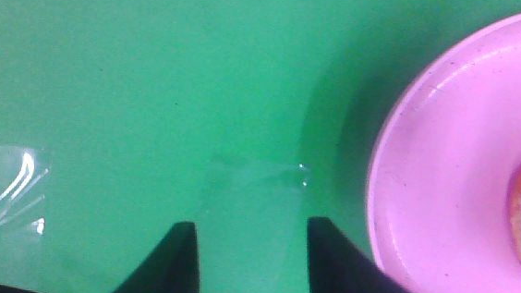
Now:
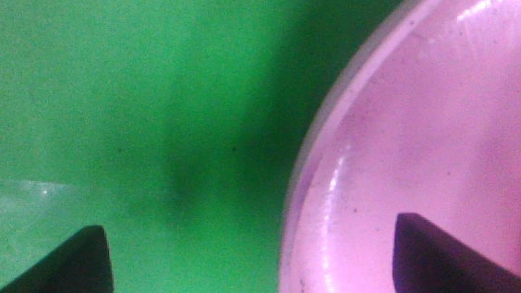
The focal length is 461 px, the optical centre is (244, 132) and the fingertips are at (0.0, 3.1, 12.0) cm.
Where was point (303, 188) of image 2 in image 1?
[376, 165]
